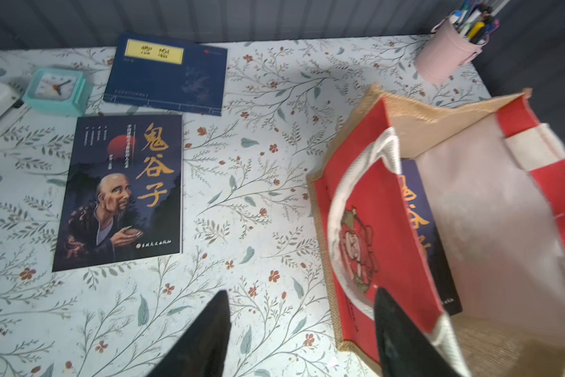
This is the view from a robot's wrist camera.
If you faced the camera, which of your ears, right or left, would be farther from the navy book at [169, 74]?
left
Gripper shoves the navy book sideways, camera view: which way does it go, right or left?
left
